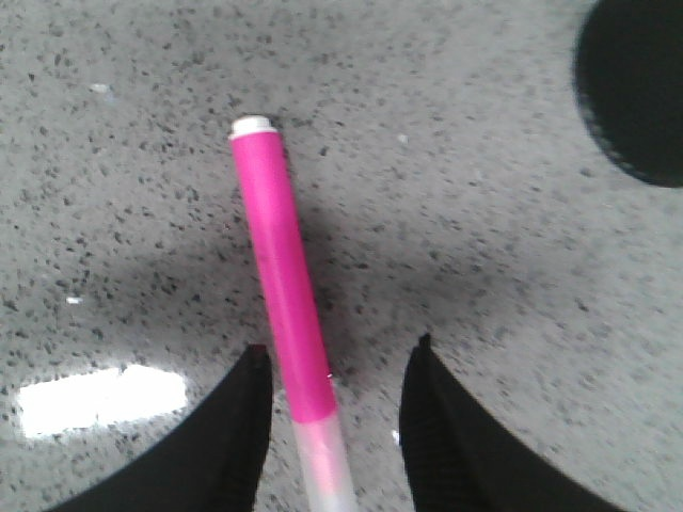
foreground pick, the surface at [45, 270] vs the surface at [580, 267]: The surface at [45, 270].
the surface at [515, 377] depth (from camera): 0.20 m.
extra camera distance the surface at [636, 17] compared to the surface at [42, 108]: 0.04 m.
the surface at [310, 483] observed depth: 0.18 m.
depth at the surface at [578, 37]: 0.20 m.
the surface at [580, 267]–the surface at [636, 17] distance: 0.10 m.
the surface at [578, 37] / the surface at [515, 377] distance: 0.13 m.
